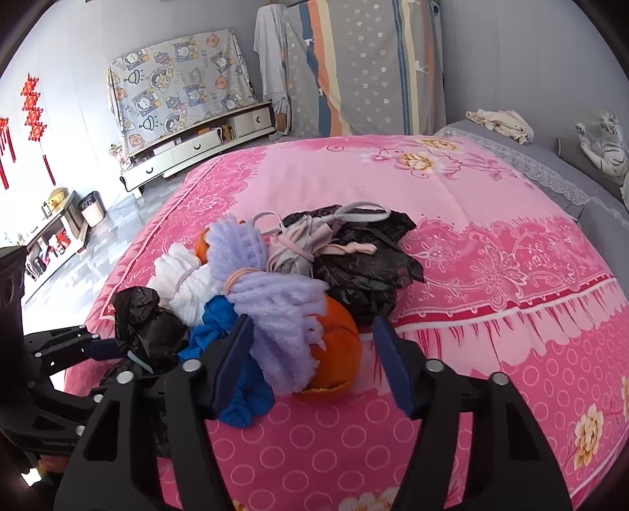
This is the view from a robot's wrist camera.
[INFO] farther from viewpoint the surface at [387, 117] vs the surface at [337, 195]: The surface at [387, 117].
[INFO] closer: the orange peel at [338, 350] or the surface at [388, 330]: The surface at [388, 330].
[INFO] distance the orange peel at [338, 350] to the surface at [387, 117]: 201.6 cm.
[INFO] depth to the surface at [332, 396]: 11.9 cm.
